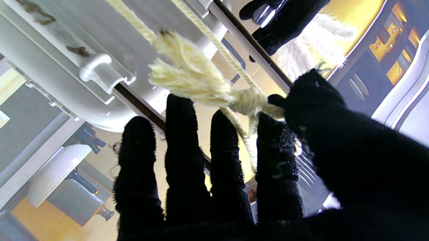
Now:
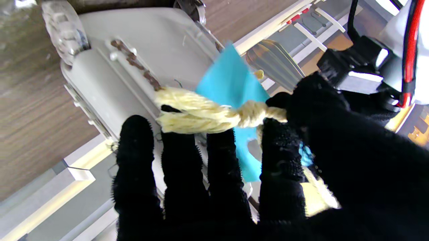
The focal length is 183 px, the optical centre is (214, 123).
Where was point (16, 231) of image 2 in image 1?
out of view
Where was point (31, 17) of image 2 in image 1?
out of view
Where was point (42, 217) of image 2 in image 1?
out of view
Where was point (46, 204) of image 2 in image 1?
out of view
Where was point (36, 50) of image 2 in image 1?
out of view
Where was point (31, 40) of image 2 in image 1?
out of view
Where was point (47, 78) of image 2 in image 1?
out of view
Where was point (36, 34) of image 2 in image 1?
out of view
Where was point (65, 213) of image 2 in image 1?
out of view
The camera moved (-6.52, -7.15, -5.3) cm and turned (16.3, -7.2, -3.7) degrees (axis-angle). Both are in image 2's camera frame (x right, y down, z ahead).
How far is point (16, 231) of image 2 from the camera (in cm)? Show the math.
Match in image 1: out of view, so can't triangulate
Depth ≈ 38.9 cm
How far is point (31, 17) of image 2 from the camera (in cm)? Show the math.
Match in image 1: out of view, so can't triangulate
Depth ≈ 17.4 cm
